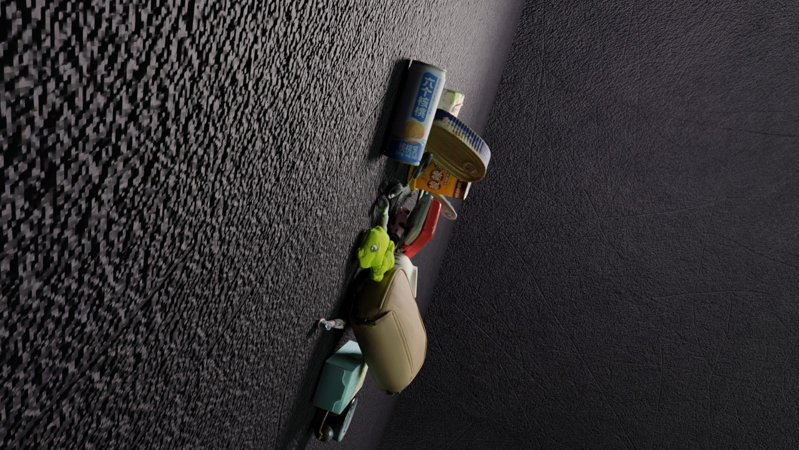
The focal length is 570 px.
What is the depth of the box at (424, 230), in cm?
107.7
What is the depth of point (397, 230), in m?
1.028
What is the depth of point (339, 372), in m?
0.949
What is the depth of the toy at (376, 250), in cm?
87.8
